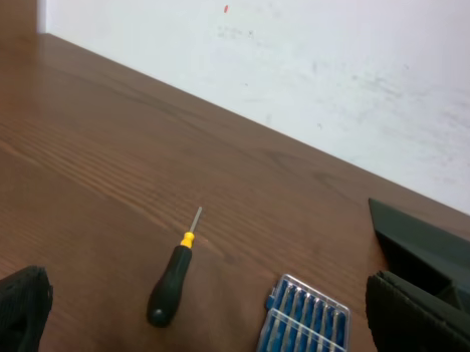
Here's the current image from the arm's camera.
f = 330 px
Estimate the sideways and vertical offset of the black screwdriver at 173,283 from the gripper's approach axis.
3.0 centimetres to the left, 12.7 centimetres down

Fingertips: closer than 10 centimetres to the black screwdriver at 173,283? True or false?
false

